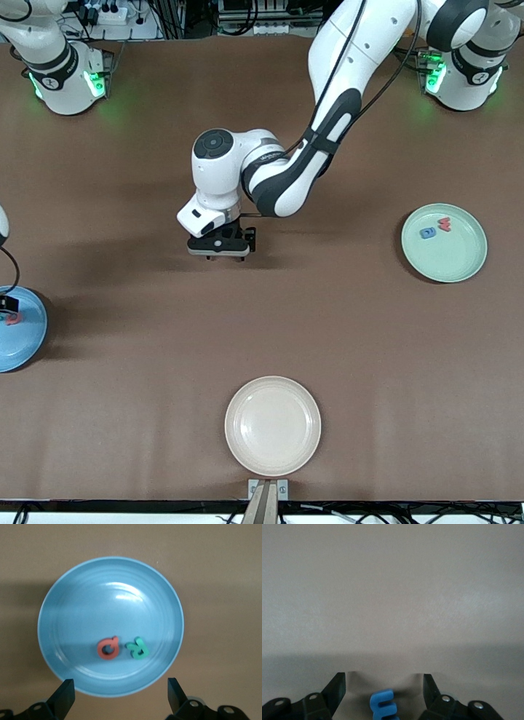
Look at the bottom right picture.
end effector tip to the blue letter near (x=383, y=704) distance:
0.9in.
